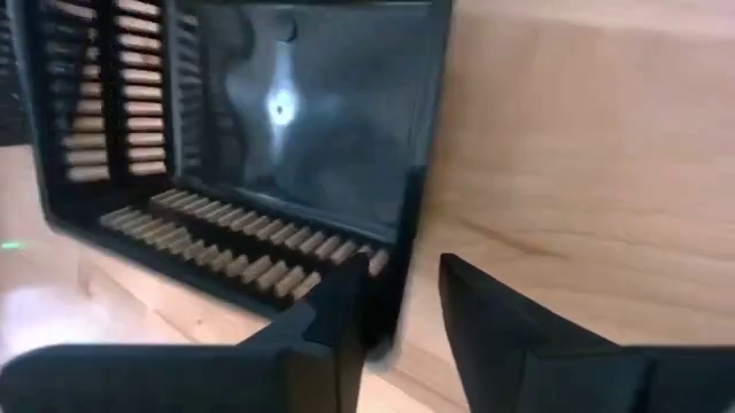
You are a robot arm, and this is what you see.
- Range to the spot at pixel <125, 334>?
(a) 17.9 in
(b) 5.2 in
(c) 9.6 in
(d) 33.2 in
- c
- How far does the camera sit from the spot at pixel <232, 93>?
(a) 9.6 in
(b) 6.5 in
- b
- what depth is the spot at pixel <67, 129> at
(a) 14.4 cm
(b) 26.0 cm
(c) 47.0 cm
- a
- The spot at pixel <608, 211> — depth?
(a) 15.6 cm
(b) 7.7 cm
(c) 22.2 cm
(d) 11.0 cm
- d
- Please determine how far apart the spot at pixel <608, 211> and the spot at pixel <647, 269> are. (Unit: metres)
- 0.019 m.
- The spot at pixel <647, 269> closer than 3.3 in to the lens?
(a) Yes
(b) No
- b
